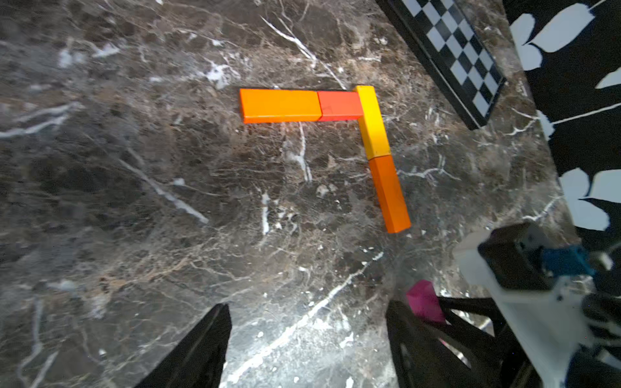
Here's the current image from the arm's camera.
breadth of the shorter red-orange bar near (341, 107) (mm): 34
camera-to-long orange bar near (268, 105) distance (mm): 227
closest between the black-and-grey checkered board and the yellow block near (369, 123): yellow block
